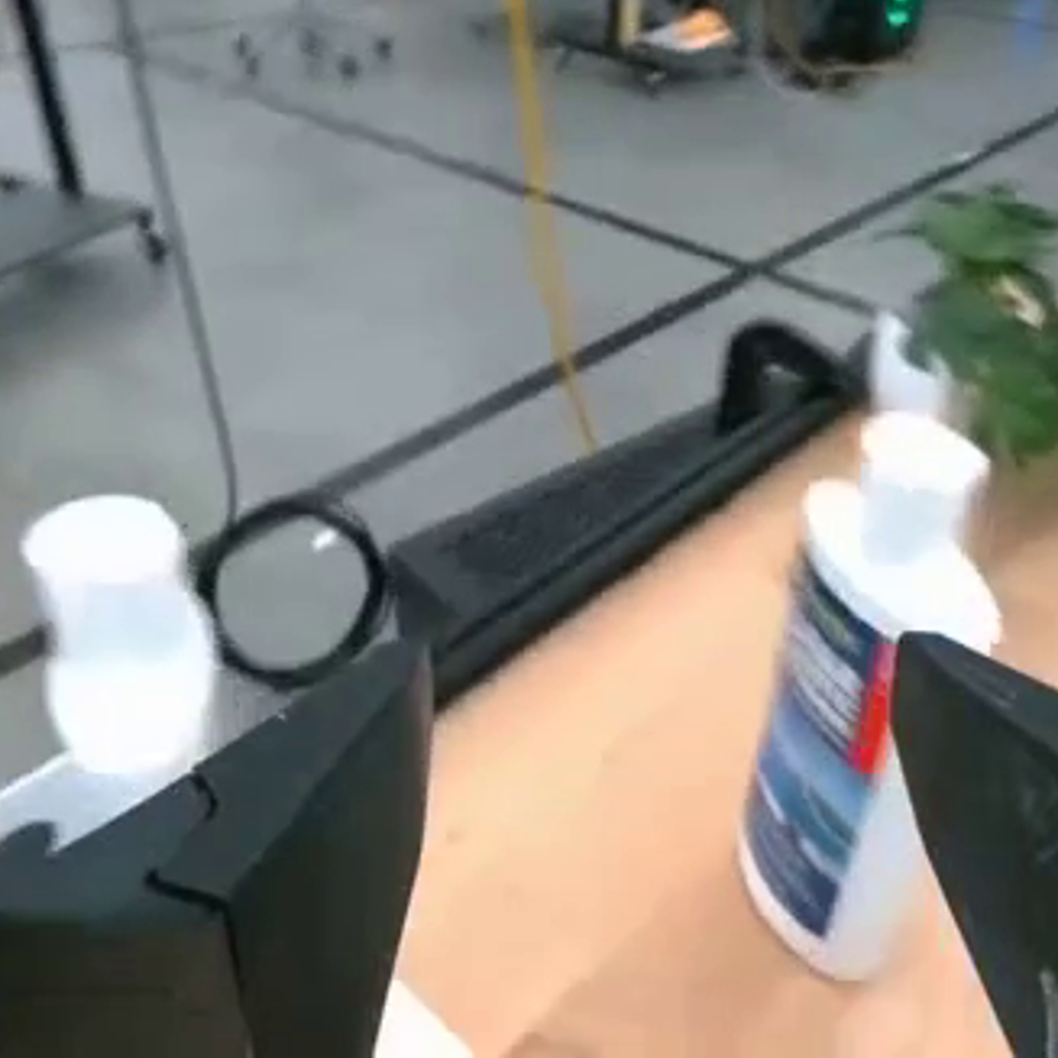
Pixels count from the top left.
<question>Could you tell me the width of the white cap at (x=920, y=473) (metres)?</question>
<answer>0.026m</answer>
<question>need distance the plant at (x=1056, y=357) to the white bottle at (x=891, y=584)
In metres, please.</question>
<answer>0.291m</answer>
<question>between the plant and the white cap at (x=920, y=473) which is further from camera</question>
<answer>The plant</answer>
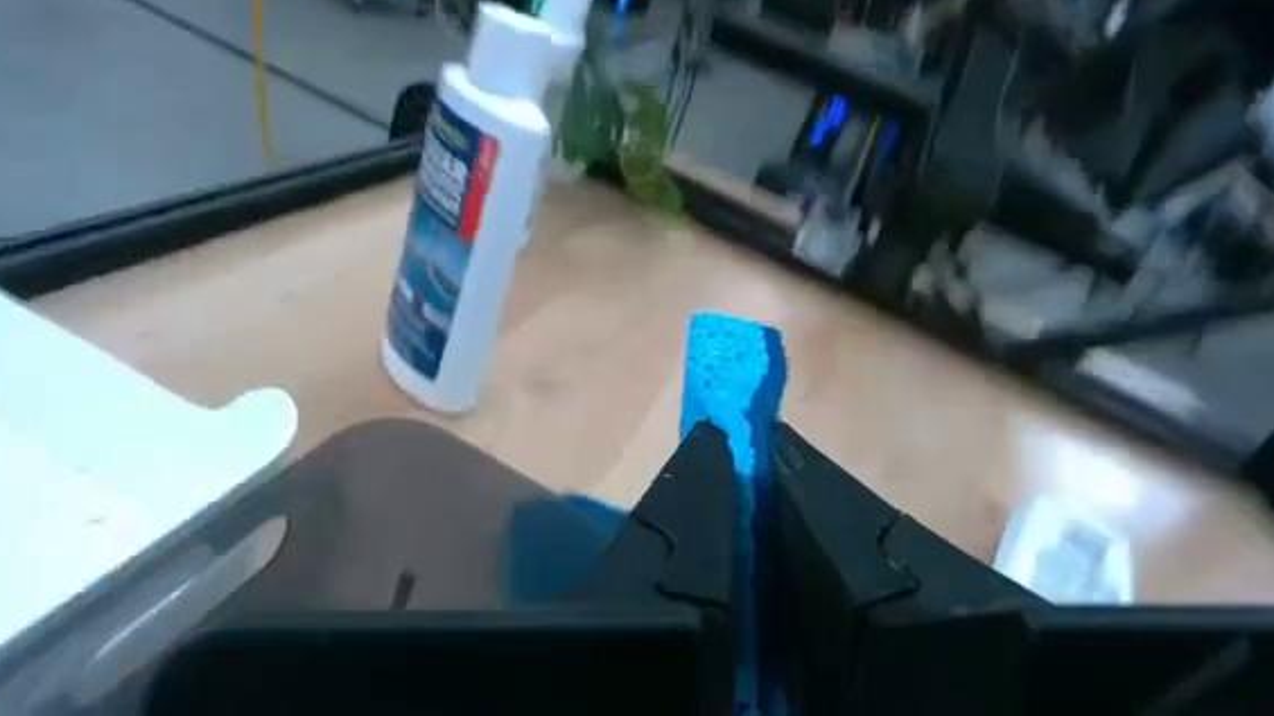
<question>need distance the white bottle at (x=486, y=134) to the blue sponge at (x=737, y=348)
In metres, please.</question>
<answer>0.209m</answer>
<question>between the white cap at (x=511, y=41) and the blue sponge at (x=737, y=348) which is further from camera</question>
<answer>The white cap</answer>
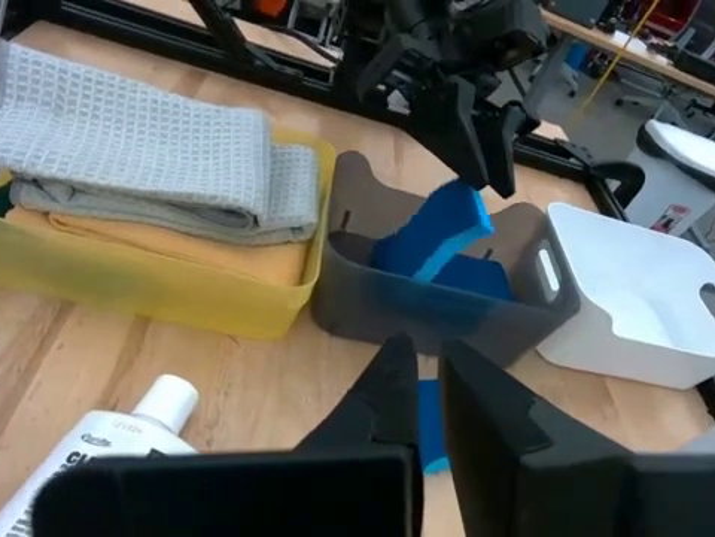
<question>need distance the blue sponge at (x=450, y=224) to the white bottle at (x=109, y=433)
In metres, please.</question>
<answer>0.240m</answer>
<question>between the white bottle at (x=109, y=433) and the blue sponge at (x=450, y=224) which is further from camera</question>
<answer>The blue sponge</answer>
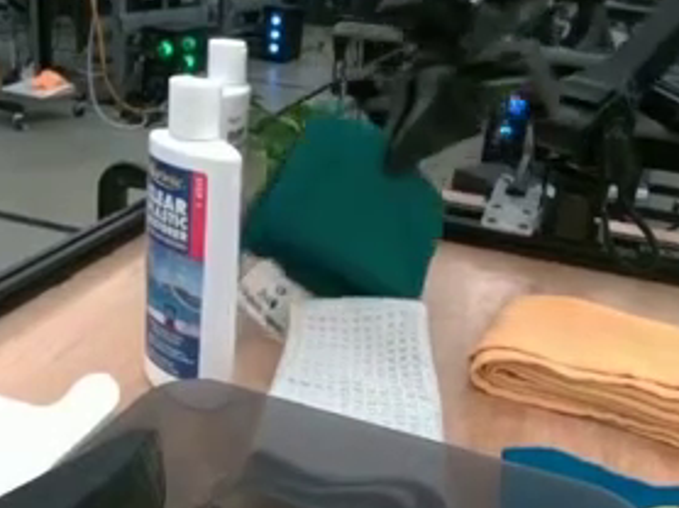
<question>need distance the dark teal cloth at (x=348, y=218) to the orange cloth at (x=575, y=357)
In metres, please.</question>
<answer>0.177m</answer>
